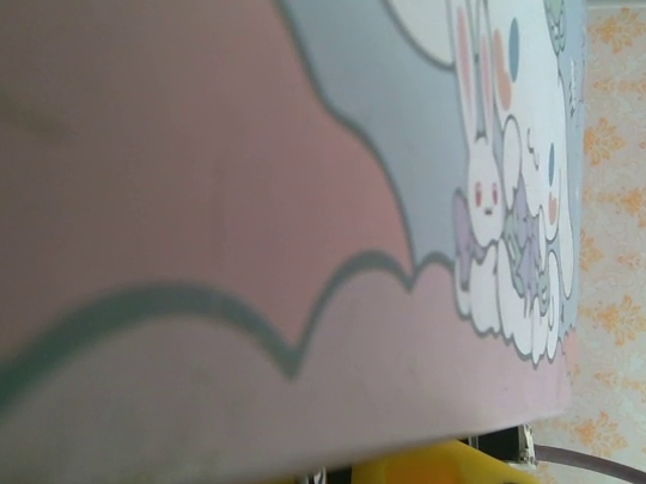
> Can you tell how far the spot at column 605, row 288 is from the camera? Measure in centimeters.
56.8 centimeters
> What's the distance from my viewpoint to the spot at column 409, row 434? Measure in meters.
0.066 meters
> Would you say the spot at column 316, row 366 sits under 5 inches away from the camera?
yes
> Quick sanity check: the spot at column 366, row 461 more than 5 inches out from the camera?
no
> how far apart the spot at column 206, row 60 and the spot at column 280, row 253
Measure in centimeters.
1.9 centimeters
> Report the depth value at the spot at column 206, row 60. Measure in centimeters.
4.2 centimeters
